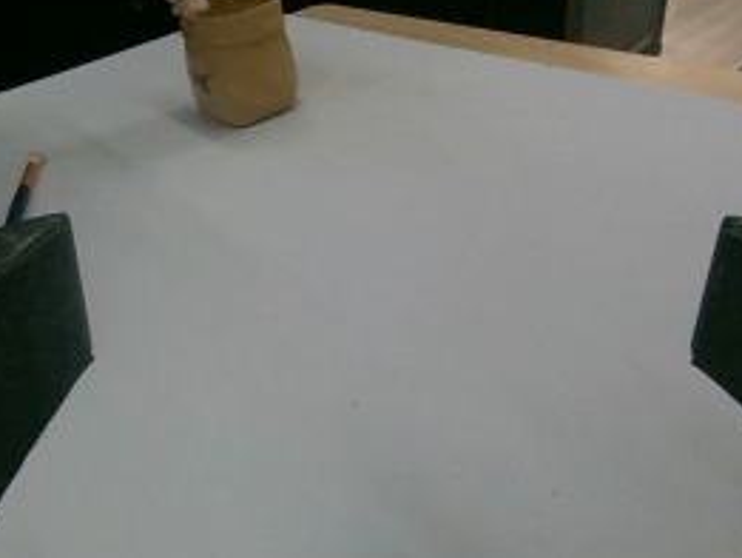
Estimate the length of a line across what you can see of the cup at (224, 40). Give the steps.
Real size ≈ 6.8 cm
Opposite edges: (186, 52), (281, 23)
Size in pixels = √((281 − 186)² + (52 − 23)²) = 99 px
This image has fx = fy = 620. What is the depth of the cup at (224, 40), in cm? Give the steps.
Depth = focal length × real size / size in pixels = 620 × 6.8 / 99 = 42.6 cm
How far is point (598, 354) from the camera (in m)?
0.226
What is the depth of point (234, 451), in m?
0.214
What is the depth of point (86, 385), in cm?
24.9
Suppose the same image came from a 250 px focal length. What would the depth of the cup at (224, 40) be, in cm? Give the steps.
Depth = focal length × real size / size in pixels = 250 × 6.8 / 99 = 17.2 cm
